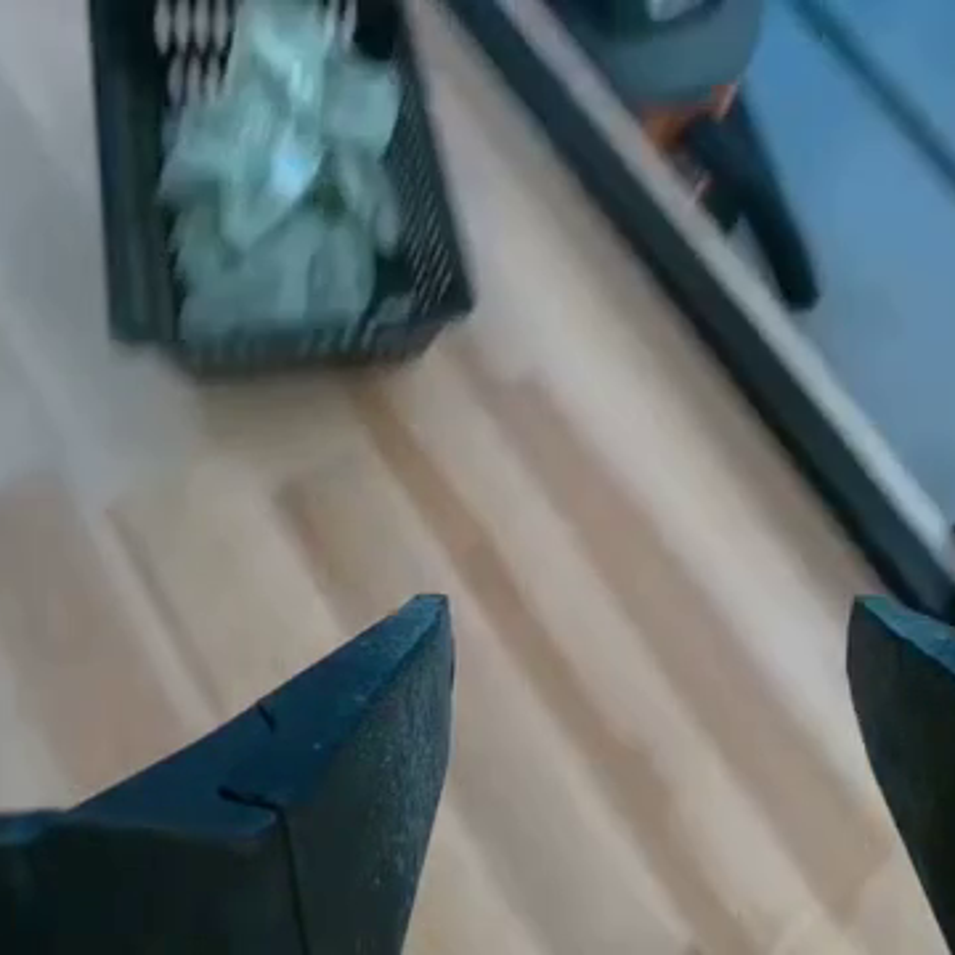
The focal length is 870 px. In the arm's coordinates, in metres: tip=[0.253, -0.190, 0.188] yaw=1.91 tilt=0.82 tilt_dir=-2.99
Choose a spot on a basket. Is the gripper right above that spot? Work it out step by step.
Basket: at (157, 38)
Where the gripper would land: (496, 786)
Gap right in the image ≈ -0.147 m
Gap up in the image ≈ 0.259 m
Image right, in the arm's axes = (cos(yaw), sin(yaw)) = (cos(1.91), sin(1.91)) = (-0.333, 0.943)
Image up, in the arm's axes = (-sin(yaw), cos(yaw)) = (-0.943, -0.333)
Move = gap right × image right + gap up × image up = -0.147 × (-0.333, 0.943) + 0.259 × (-0.943, -0.333) = (-0.195, -0.225) m
Target = tip + move = (0.253, -0.190) + (-0.195, -0.225) = (0.058, -0.415) m
Length of the move = √((-0.195)² + (-0.225)²) = 0.298 m
Lined up (within 0.02 m)? 0.298 ≥ 0.02, so no
